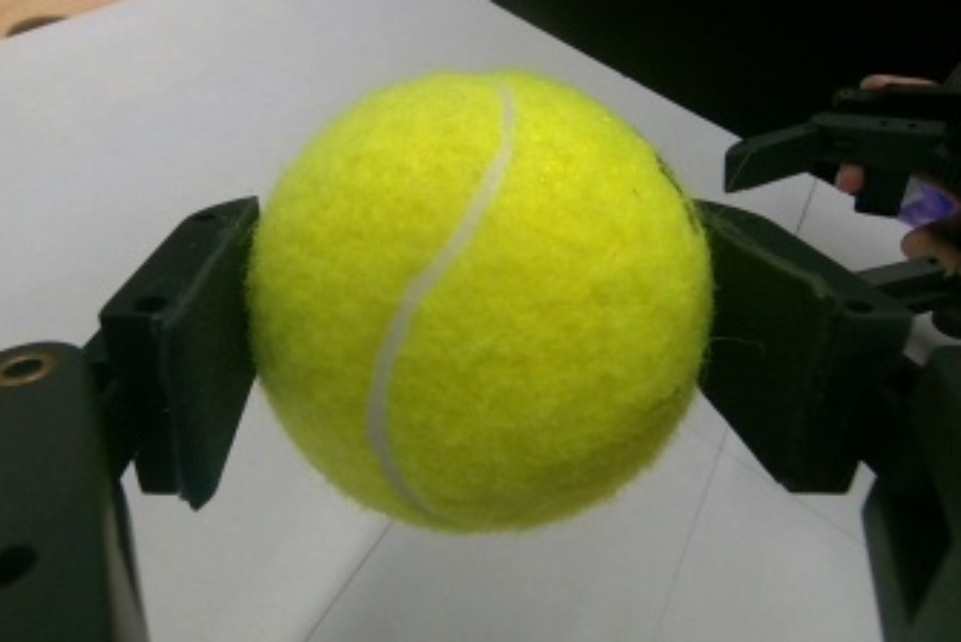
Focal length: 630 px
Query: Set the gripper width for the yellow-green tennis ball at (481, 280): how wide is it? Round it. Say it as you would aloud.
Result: Six centimetres.
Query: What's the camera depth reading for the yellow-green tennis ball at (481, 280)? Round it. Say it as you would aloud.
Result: Seven centimetres.
